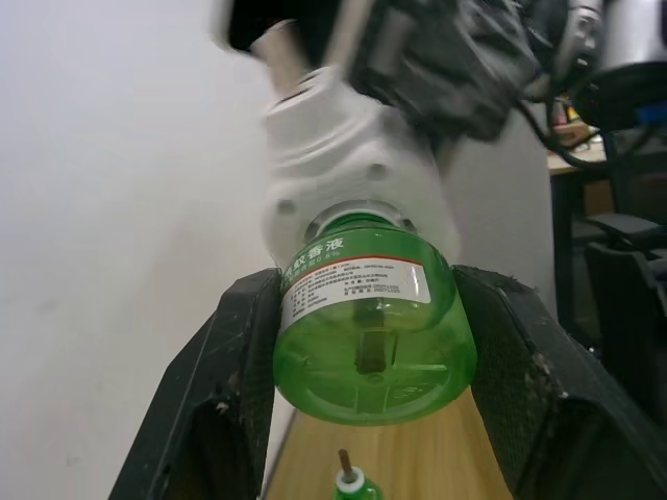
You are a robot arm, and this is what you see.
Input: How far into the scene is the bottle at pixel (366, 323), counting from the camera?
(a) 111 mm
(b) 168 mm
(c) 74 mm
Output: c
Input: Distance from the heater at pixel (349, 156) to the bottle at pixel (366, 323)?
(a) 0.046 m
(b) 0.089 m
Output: a
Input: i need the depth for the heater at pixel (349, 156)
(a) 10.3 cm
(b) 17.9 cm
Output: a
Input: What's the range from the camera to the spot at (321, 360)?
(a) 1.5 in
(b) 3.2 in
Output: b
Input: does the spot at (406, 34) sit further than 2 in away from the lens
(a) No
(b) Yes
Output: b
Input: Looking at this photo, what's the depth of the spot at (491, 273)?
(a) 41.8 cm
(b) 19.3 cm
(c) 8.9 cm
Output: c
